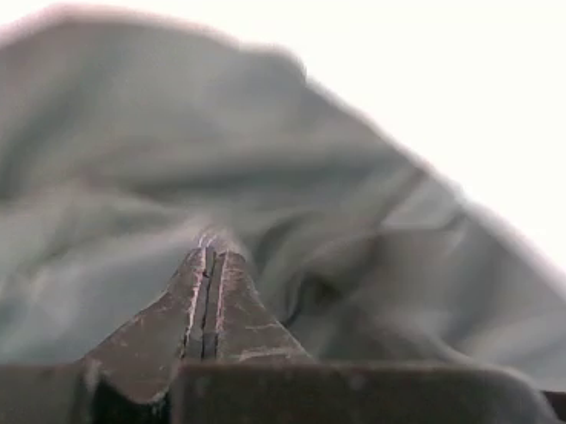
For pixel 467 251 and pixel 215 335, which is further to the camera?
pixel 467 251

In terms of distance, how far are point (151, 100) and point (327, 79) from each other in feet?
0.33

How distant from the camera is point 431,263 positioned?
1.071ft

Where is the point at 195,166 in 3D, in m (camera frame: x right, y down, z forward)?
(-0.045, -0.023, 0.309)

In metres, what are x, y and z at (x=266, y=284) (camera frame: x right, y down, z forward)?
(-0.009, 0.037, 0.307)

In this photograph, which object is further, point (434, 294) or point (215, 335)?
point (434, 294)

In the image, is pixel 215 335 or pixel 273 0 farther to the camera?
pixel 273 0

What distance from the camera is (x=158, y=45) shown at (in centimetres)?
32.0

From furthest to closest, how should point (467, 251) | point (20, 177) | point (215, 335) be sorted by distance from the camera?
1. point (467, 251)
2. point (20, 177)
3. point (215, 335)

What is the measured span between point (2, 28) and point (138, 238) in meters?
0.14

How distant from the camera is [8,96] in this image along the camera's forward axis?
30.7cm

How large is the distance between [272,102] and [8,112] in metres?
0.14

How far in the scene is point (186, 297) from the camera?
11.0cm

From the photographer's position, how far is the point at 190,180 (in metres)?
0.31

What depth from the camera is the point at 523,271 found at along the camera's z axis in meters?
0.34

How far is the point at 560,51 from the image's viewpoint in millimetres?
357

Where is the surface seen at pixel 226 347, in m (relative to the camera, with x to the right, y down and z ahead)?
(-0.008, 0.020, 0.087)

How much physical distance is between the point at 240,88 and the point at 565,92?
18.8cm

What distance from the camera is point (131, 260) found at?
0.939ft

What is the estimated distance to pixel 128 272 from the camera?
28.6 centimetres

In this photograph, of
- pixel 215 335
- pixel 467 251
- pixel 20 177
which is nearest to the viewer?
pixel 215 335

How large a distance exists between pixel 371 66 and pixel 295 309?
0.468 feet

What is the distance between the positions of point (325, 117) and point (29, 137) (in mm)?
159
